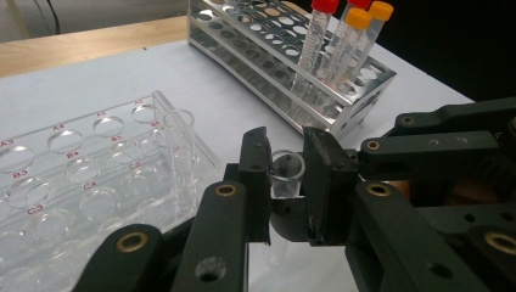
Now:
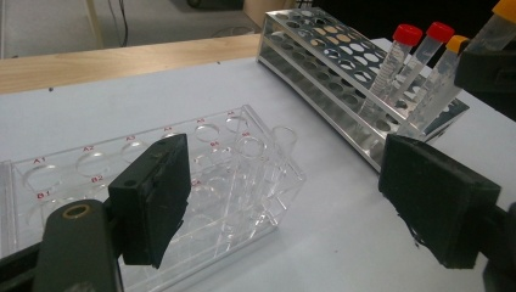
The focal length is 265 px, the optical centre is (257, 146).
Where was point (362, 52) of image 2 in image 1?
[290, 26]
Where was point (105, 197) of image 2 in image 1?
out of view
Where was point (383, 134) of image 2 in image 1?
[316, 109]
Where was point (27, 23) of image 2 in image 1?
out of view
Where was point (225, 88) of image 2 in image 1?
[153, 75]
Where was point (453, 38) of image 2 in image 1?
[374, 4]
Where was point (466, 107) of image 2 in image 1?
[393, 73]
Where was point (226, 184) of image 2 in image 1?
[130, 181]
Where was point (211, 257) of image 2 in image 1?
hidden
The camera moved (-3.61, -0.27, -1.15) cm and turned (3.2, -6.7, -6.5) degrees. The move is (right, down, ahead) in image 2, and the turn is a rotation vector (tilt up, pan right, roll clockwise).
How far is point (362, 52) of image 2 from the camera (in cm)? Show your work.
Match in image 1: (290, 26)
Lens distortion: small
With the camera's turn undone = (290, 26) rotated by (-3.2, 6.7, 6.5) degrees = (334, 47)
Parallax in x = 334 - 362 = -28 px
Pixels from centre = 334 - 257 = 77 px
Depth = (focal length * move right - pixels from centre * move ahead) / parallax = (265 * (-3.61) - 77 * (-1.15)) / (-28) = (-956.65 - (-88.55)) / (-28) = -868.1 / (-28) = 31.0 cm
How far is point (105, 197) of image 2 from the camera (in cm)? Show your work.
Match in image 1: out of view, so can't triangulate
Depth ~ 14.0 cm
